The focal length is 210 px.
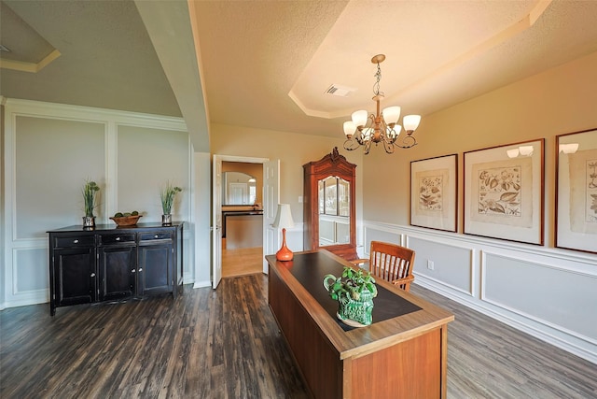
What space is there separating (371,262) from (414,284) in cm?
169

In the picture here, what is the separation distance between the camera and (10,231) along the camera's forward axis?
265 centimetres

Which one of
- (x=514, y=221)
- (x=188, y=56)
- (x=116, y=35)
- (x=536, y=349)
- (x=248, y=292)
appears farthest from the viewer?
(x=248, y=292)

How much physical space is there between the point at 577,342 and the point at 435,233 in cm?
153

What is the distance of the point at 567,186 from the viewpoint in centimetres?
195

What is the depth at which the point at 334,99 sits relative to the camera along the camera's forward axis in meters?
2.86

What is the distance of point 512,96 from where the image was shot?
7.63 feet

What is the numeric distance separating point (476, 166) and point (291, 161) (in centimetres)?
273

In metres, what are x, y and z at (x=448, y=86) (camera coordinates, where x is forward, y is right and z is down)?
(2.38, 1.68, -1.27)

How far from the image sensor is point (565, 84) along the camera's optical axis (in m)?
1.97

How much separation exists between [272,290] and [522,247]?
2.67m

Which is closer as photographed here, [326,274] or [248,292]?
[326,274]

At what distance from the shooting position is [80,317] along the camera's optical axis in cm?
244

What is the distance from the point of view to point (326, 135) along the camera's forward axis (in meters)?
4.21

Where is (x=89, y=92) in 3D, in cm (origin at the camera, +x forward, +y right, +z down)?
(248, -245, -125)

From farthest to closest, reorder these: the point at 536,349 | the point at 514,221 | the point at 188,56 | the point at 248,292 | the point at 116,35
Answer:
the point at 248,292, the point at 514,221, the point at 536,349, the point at 116,35, the point at 188,56

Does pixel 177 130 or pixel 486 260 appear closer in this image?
pixel 486 260

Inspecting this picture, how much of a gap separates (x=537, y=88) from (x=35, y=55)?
4.83 meters

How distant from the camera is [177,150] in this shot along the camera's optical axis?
331 centimetres

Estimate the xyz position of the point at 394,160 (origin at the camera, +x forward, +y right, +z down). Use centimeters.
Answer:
(377, 170, -70)

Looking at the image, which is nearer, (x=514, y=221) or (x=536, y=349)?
(x=536, y=349)

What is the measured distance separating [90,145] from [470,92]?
4.96 m

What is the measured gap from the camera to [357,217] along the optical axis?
14.6ft
